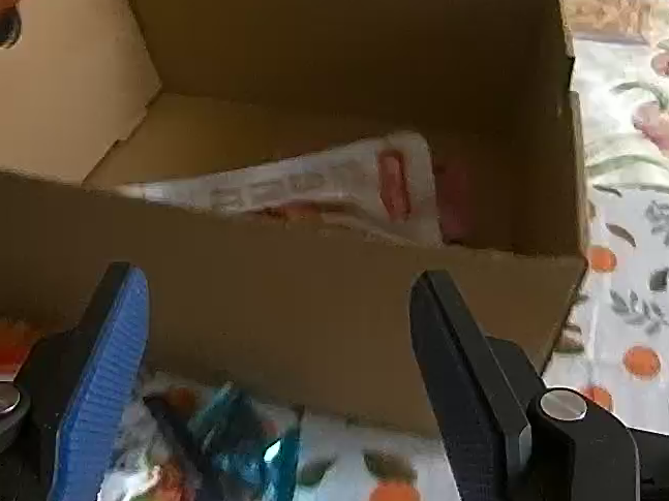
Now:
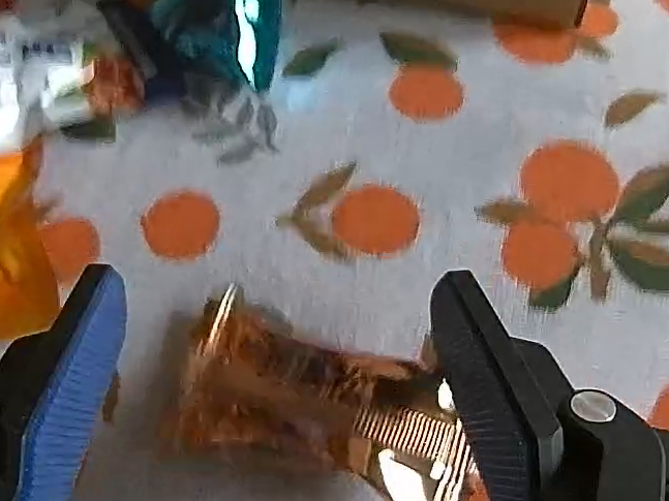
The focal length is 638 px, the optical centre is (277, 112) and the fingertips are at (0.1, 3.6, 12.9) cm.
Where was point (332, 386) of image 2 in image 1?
out of view
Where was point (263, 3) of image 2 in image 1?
[284, 450]
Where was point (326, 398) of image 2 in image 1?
out of view
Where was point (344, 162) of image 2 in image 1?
out of view
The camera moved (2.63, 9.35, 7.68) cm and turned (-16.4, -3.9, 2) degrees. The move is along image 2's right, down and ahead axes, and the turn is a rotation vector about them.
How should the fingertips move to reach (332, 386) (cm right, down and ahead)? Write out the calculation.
Match in image 1: out of view, so can't triangulate
Depth by eye ≈ 11.3 cm
Right of the camera ≈ 1.0 cm
Down from the camera ≈ 5.2 cm
From the fingertips = (right, down, depth) - fingertips = (1.0, 5.2, 11.3) - (0.1, 3.6, 12.9) = (0.9, 1.6, -1.6) cm
Would closing now pinch that exact spot? maybe
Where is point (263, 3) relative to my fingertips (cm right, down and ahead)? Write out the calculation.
Match in image 1: (284, 450)
Lens distortion: too large to triangulate
Depth by eye ≈ 17.4 cm
Right of the camera = (x - centre x) · depth / focal length = (263 - 277) · 17.4 / 638 = -0.4 cm
Down from the camera = (y - centre y) · depth / focal length = (3 - 112) · 17.4 / 638 = -3.0 cm
From the fingertips = (right, down, depth) - fingertips = (-0.4, -3.0, 17.4) - (0.1, 3.6, 12.9) = (-0.5, -6.6, 4.5) cm
Would closing now pinch that exact spot? no
